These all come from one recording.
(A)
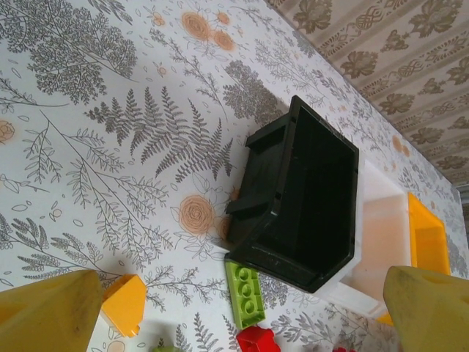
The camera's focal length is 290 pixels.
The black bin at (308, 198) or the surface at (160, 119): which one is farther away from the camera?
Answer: black bin at (308, 198)
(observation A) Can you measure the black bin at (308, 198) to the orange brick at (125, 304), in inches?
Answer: 10.2
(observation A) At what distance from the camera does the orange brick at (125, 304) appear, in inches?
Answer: 7.9
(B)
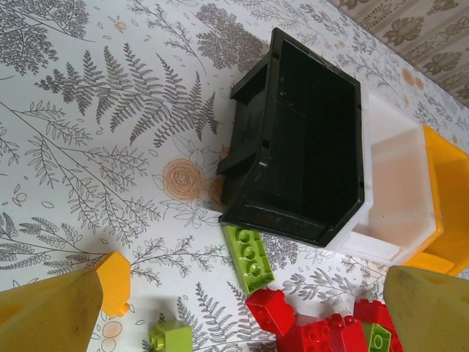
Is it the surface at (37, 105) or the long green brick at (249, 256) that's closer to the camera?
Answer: surface at (37, 105)
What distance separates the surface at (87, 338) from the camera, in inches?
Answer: 3.4
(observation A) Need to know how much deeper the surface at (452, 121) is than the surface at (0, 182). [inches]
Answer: 17.1
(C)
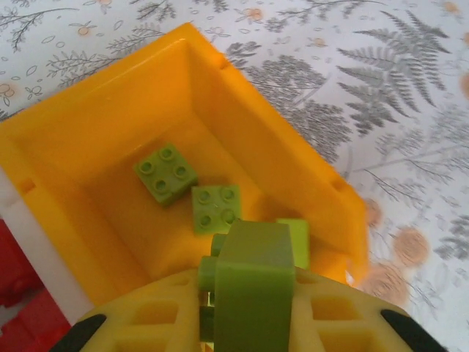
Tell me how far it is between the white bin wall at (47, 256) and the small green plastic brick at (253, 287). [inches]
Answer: 3.8
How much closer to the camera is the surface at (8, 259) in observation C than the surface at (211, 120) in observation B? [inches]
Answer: 5.5
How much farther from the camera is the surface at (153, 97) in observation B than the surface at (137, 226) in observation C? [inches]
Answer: 2.9
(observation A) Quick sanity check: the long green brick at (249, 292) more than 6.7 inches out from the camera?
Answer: yes
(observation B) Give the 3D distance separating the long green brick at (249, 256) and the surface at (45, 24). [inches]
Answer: 10.5
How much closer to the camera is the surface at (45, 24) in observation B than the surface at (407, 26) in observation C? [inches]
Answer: 1.8
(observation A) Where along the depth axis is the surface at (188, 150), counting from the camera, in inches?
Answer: 12.0
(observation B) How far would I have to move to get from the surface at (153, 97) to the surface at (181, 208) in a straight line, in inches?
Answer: 4.3
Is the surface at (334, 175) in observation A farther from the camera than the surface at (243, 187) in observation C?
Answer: yes
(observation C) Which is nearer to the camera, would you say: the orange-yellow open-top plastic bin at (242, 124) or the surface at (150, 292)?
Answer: surface at (150, 292)
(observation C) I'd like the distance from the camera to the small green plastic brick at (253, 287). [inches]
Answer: 2.7
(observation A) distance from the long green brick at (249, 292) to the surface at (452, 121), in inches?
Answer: 25.1
